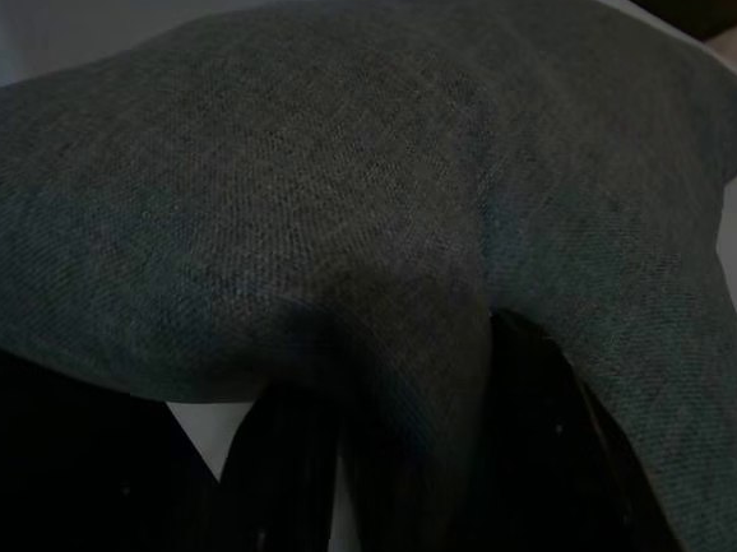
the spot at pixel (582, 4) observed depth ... 170 mm
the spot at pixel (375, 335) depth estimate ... 71 mm
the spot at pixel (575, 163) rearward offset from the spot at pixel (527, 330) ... 32 mm
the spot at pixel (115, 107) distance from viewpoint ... 92 mm
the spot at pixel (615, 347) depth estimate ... 99 mm
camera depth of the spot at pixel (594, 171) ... 117 mm
